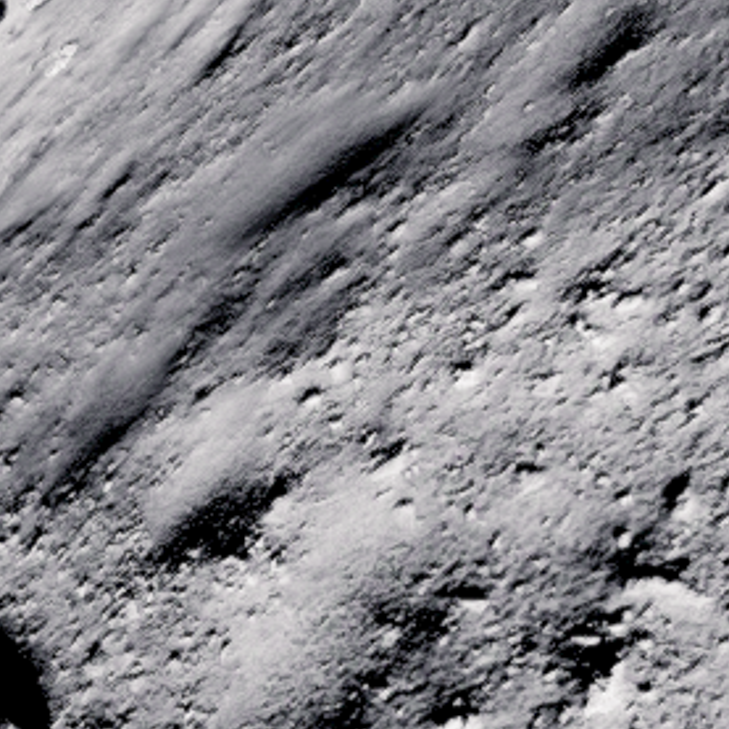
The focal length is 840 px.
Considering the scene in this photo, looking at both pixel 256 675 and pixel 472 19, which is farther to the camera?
pixel 472 19

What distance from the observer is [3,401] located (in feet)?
17.0

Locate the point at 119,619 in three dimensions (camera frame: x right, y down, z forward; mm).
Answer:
(-972, 1009, 3192)

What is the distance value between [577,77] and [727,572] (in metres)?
2.10

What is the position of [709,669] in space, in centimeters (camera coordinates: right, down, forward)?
(69, 64, 196)

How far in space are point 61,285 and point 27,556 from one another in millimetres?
2523

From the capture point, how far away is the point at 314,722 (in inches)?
95.6

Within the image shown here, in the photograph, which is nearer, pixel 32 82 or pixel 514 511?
pixel 514 511

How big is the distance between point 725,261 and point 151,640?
7.27 ft

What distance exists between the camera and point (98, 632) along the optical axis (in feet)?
10.6

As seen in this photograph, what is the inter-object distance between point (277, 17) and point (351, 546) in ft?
16.4

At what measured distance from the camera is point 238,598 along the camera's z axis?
2.87 metres

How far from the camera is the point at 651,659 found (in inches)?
79.9

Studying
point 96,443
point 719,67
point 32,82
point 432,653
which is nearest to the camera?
point 432,653

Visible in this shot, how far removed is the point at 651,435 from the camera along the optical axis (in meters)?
2.33

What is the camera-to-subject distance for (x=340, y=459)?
2949 mm

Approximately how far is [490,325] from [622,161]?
2.23ft

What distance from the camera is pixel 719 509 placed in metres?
2.13

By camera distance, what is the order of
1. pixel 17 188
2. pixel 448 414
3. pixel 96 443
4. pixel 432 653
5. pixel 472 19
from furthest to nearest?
pixel 17 188 → pixel 472 19 → pixel 96 443 → pixel 448 414 → pixel 432 653

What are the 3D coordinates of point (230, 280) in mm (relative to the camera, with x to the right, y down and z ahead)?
(-711, -433, 4283)

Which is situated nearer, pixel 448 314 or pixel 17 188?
pixel 448 314

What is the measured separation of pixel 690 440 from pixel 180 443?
2.07m

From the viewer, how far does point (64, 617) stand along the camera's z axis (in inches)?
134
